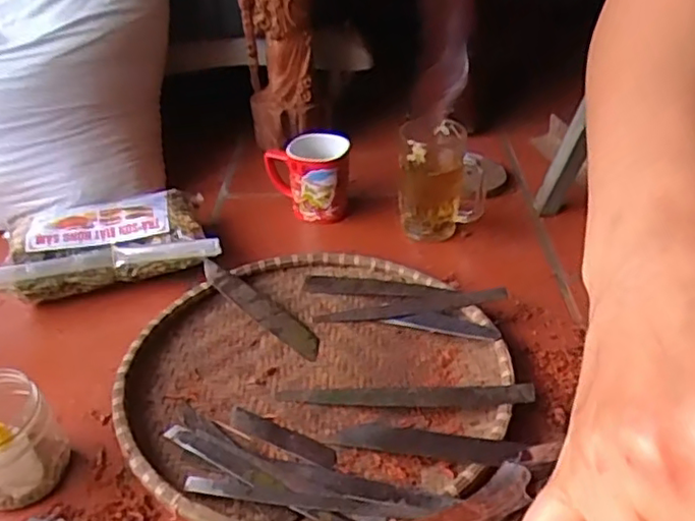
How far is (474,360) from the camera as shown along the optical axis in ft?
2.002

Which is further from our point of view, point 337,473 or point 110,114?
point 110,114

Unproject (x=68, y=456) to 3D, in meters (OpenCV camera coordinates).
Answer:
(-0.225, 0.158, 0.529)

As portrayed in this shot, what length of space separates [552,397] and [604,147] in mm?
352

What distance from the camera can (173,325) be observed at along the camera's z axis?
2.126ft

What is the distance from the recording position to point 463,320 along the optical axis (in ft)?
2.119

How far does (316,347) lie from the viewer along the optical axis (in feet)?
2.088

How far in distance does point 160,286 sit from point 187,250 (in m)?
0.060

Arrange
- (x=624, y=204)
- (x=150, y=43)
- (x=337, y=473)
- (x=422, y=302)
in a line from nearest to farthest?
(x=624, y=204)
(x=337, y=473)
(x=422, y=302)
(x=150, y=43)

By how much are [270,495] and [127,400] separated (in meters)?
0.166

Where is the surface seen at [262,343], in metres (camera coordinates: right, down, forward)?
(-0.084, 0.082, 0.646)

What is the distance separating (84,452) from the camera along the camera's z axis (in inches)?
21.78

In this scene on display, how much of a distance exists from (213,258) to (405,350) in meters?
0.233

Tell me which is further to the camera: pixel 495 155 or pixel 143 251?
pixel 495 155

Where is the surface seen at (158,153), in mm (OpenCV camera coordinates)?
(-252, -143, 874)

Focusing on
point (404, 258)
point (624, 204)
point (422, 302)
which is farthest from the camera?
point (404, 258)

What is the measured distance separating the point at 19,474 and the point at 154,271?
0.268 m

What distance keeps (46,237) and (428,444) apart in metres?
0.455

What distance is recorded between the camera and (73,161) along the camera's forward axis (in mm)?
800

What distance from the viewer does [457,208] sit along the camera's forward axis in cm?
76.7

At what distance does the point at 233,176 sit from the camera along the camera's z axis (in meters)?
0.906

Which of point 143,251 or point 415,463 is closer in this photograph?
point 415,463

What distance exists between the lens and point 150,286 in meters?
0.730
